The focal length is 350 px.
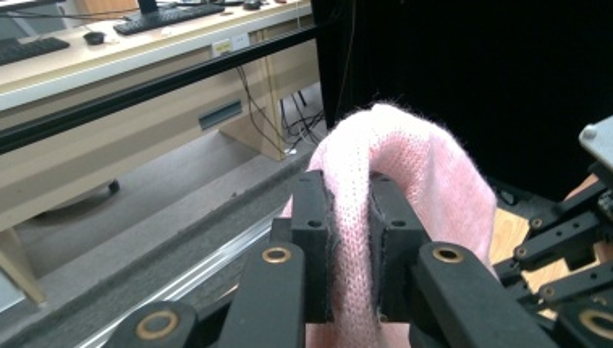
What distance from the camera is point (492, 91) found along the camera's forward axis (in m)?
1.290

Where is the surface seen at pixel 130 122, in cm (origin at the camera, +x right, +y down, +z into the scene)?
(-62.8, -18.4, 124.8)

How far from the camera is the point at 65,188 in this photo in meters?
1.174

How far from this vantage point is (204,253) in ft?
4.496

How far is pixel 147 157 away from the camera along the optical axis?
1.345 m

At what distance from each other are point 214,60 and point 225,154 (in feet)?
3.105

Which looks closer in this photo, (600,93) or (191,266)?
(600,93)

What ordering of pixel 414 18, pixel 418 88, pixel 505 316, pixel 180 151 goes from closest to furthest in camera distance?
pixel 505 316 → pixel 414 18 → pixel 418 88 → pixel 180 151

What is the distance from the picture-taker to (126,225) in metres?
1.526

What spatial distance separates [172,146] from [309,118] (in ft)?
3.309

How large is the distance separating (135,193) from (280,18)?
1067 mm

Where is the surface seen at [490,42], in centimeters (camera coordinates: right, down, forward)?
(62.9, -44.7, 119.9)

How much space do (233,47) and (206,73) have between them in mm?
421

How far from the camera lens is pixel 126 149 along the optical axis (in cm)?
127.5

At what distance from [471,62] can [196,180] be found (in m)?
1.326

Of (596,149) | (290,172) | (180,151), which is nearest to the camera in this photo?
(596,149)

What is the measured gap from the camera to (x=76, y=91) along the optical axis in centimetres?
106.3

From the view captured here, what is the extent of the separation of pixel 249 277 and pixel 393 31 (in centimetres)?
153.7

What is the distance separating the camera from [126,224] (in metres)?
1.532

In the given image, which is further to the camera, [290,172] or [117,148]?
[290,172]

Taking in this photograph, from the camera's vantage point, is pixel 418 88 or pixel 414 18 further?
pixel 418 88

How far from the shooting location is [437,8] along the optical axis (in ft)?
4.153

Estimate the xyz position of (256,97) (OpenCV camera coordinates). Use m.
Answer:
(-0.230, -0.348, 1.614)
